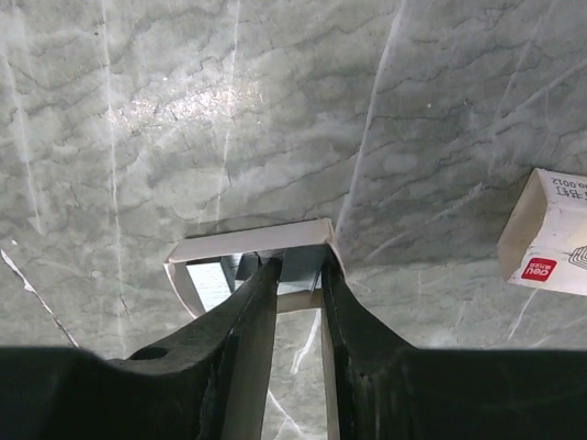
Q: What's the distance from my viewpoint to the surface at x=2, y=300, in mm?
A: about 188 mm
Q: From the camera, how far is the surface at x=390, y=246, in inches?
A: about 5.8 in
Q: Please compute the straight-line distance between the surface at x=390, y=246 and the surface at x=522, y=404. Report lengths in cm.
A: about 11.8 cm
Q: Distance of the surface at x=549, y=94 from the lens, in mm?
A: about 111 mm
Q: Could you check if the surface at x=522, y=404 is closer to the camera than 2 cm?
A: nope
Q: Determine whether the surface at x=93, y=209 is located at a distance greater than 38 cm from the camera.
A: nope
